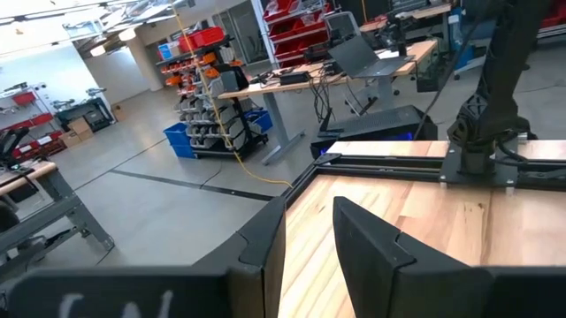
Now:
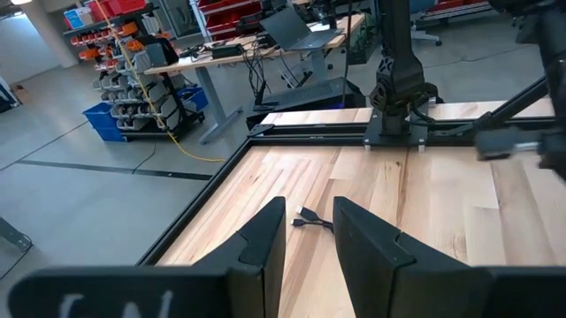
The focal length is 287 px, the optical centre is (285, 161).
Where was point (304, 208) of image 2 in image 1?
hidden
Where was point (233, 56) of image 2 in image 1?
[300, 83]
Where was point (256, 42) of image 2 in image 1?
[323, 70]
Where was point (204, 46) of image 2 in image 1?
[273, 73]
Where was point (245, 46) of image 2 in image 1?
[312, 73]
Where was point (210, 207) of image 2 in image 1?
hidden
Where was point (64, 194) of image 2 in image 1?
[142, 203]
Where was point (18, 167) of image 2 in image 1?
[110, 175]
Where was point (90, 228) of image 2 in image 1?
[160, 236]
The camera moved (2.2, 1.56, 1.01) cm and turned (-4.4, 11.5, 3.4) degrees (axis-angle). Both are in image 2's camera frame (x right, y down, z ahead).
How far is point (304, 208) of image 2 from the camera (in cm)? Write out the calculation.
In image 1: hidden, so can't triangulate
Depth ≈ 52.1 cm
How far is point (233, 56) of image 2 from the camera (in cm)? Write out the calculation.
In image 1: (300, 83)
Lens distortion: small
Corrected for the turn = (300, 83) rotated by (4.4, -11.5, -3.4) degrees = (236, 59)
Parallax in x = 236 − 233 = 3 px, too small to triangulate
Depth ≈ 218.0 cm
